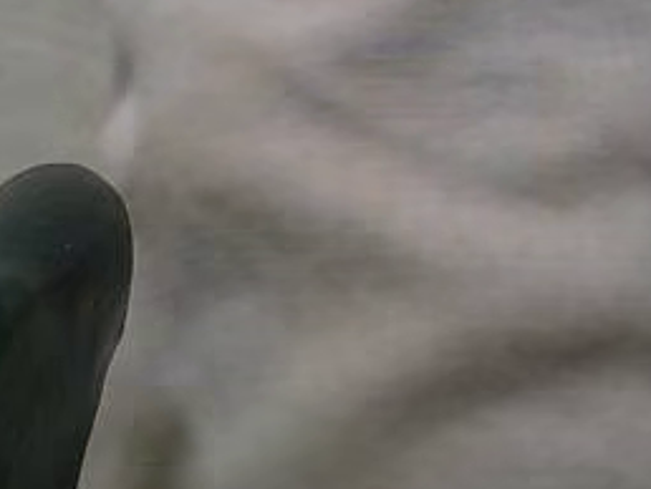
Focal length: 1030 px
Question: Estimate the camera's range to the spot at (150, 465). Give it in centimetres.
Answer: Close to 11.5 cm.

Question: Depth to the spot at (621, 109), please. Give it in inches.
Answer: That's 4.1 in.

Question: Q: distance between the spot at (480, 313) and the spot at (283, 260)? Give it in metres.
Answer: 0.024 m

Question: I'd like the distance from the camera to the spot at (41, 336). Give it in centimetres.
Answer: The depth is 7.8 cm.

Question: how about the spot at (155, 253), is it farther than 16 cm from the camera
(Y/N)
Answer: N

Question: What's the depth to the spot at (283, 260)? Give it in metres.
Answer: I'd estimate 0.111 m.

